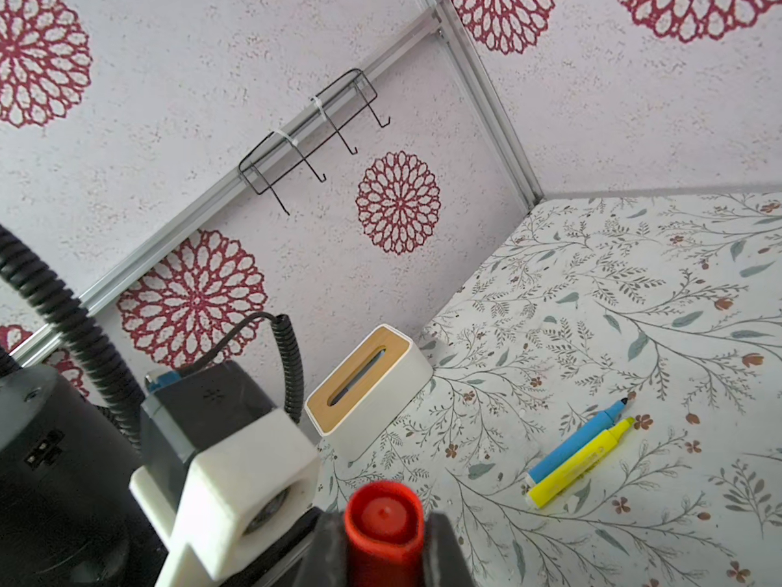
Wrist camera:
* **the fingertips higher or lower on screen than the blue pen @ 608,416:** Lower
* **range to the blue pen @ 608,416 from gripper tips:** 39.3 cm
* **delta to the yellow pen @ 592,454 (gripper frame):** 19.3 cm right; 22.0 cm down; 23.2 cm forward
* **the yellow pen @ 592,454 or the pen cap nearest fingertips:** The pen cap
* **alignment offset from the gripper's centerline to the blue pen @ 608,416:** 21.7 cm right; 20.1 cm down
